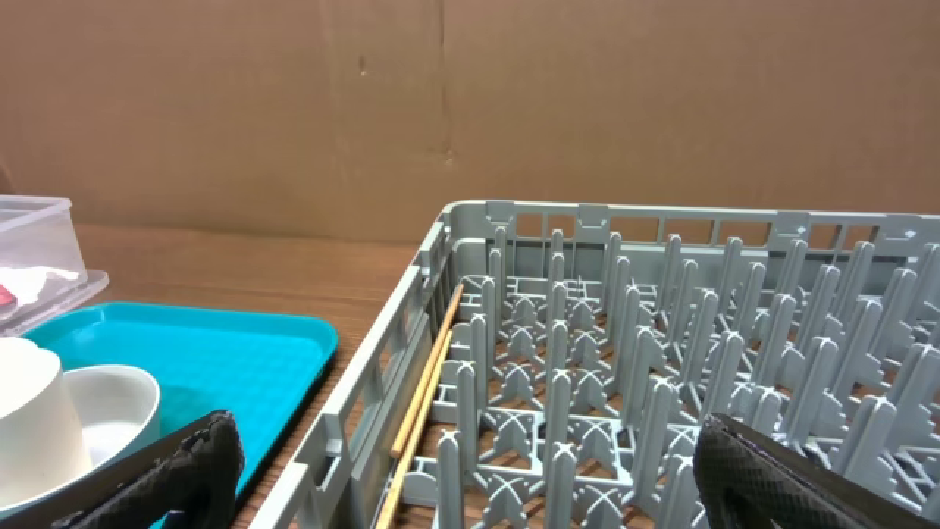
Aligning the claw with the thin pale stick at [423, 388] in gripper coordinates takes 3.2 cm left and 15.9 cm down.
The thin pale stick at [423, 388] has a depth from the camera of 35.1 cm.
